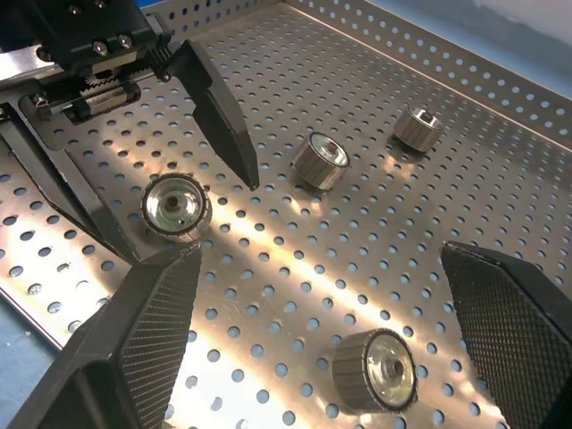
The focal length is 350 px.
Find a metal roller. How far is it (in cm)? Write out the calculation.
Pixel: (320, 161)
Endpoints: (300, 145), (340, 176)
Size in the image = √((340 - 300)² + (176 - 145)²) = 51 px
True size ≈ 3.7 cm
Depth = focal length × true size / size in the image = 350 × 3.7 / 51 = 25.4 cm
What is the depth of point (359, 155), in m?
0.316
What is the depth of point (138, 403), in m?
0.063
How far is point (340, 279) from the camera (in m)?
0.234
